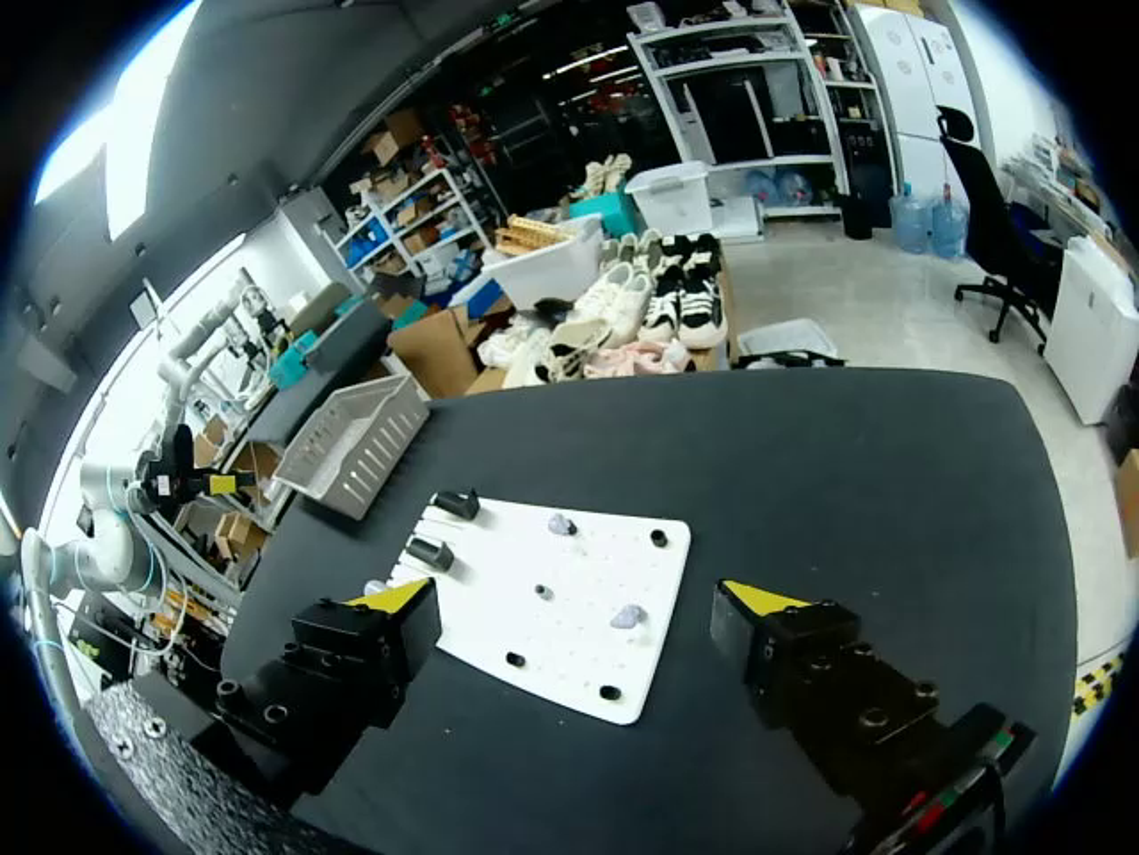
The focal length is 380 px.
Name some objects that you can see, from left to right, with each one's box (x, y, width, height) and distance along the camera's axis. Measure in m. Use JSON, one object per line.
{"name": "gray plastic basket", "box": [276, 378, 153, 142], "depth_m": 0.656}
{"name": "cardboard box", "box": [388, 310, 89, 87], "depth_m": 1.605}
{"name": "white pegboard", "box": [390, 497, 301, 228], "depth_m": 0.269}
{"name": "cardboard box", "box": [397, 198, 37, 28], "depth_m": 2.909}
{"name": "cardboard box", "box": [404, 224, 36, 31], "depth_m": 3.242}
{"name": "white plastic bin", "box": [482, 214, 121, 96], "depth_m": 1.132}
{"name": "white sneaker", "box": [527, 319, 85, 66], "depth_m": 0.838}
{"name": "white sneaker", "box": [568, 262, 66, 59], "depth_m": 0.951}
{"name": "white sneaker", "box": [603, 273, 50, 74], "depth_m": 0.910}
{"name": "white plastic bin", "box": [626, 160, 88, 75], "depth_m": 1.076}
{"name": "white sneaker", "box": [676, 273, 50, 76], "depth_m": 0.779}

